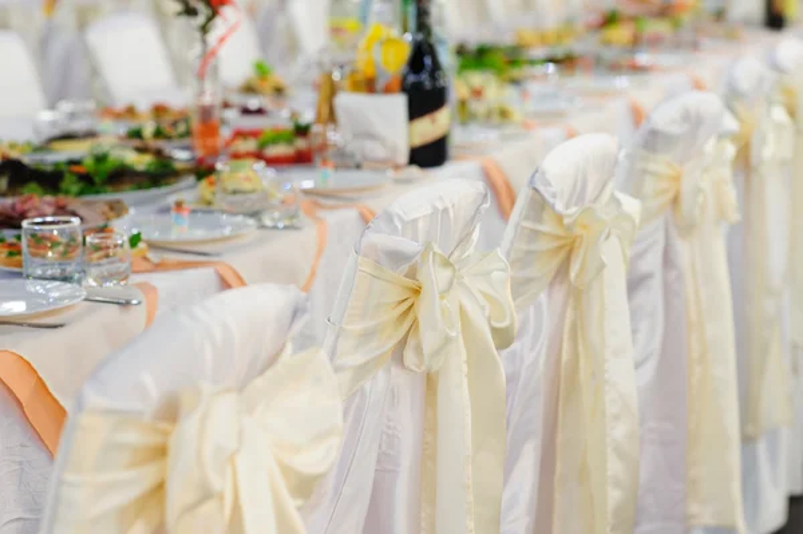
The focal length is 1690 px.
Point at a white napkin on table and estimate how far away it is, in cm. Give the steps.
Location: (375, 125)
Endpoints: (335, 97), (408, 151)
Size in the image = √((408 - 335)² + (151 - 97)²) = 91 px
Physical size ≈ 20.5 cm
Distance from the camera = focal length × physical size / size in the image = 1690 × 20.5 / 91 = 380.7 cm
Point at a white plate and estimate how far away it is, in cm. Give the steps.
Location: (196, 230)
Endpoints: (133, 229), (256, 226)
Size in the image = √((256 - 133)² + (229 - 226)²) = 123 px
Physical size ≈ 23.2 cm
Distance from the camera = focal length × physical size / size in the image = 1690 × 23.2 / 123 = 318.8 cm
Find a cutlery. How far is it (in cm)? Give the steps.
Location: (186, 252)
Endpoints: (147, 245), (221, 254)
Size in the image = √((221 - 147)² + (254 - 245)²) = 75 px
Physical size ≈ 13.4 cm
Distance from the camera = focal length × physical size / size in the image = 1690 × 13.4 / 75 = 301.9 cm
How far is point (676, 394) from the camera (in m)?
3.655
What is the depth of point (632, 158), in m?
3.456
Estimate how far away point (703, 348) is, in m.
3.622
